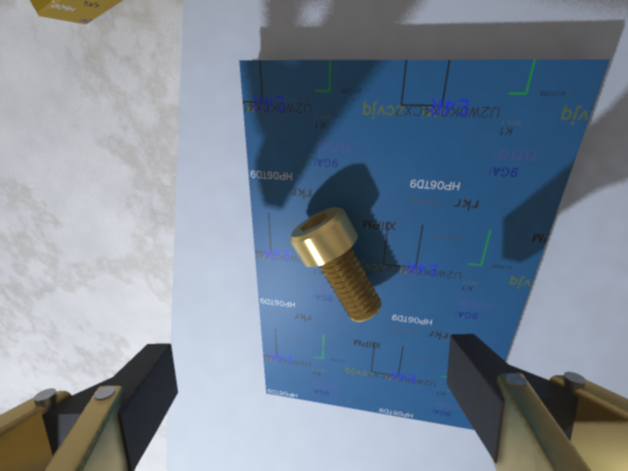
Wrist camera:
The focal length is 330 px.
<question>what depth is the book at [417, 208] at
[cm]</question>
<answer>I'd estimate 13.3 cm.</answer>
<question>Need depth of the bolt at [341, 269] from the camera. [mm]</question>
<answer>130 mm or so.</answer>
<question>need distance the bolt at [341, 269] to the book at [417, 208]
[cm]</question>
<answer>Looks like 3.9 cm.</answer>
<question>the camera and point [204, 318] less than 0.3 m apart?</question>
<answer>yes</answer>
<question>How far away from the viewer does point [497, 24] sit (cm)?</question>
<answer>That's 11.4 cm.</answer>
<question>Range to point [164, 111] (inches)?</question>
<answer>Looks like 5.9 in.</answer>
